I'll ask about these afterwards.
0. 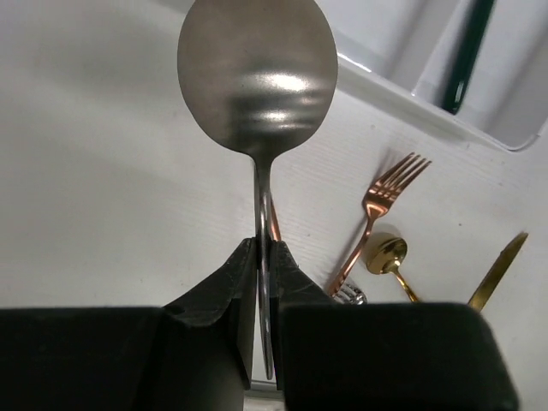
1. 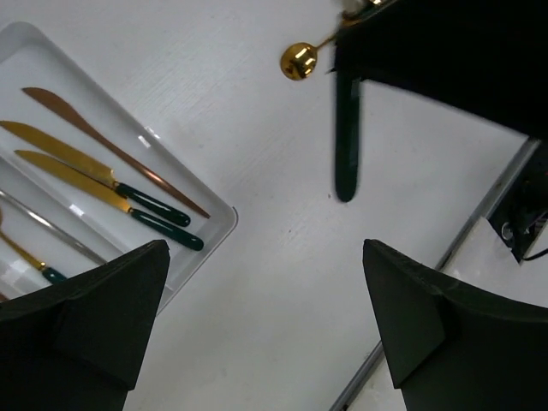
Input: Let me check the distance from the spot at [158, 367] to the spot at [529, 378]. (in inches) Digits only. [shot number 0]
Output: 22.5
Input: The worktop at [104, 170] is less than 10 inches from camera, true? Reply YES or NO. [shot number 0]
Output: YES
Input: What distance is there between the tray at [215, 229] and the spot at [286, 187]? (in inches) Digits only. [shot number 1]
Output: 4.0
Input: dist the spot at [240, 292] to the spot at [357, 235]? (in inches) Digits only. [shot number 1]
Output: 6.9
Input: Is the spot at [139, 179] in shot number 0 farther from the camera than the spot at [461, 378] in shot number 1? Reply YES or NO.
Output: YES
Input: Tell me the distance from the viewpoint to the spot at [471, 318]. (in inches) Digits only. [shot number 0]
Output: 1.3
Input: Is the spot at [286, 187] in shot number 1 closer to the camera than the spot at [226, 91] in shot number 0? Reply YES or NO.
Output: NO
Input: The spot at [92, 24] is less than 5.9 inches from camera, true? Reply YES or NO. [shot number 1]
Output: NO
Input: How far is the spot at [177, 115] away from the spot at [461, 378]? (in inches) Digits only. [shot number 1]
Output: 14.1
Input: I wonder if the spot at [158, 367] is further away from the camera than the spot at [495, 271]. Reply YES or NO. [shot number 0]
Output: NO
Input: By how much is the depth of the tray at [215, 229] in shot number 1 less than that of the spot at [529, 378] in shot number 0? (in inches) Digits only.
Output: 2.4
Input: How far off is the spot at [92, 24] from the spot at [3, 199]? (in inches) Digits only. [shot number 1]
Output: 7.5
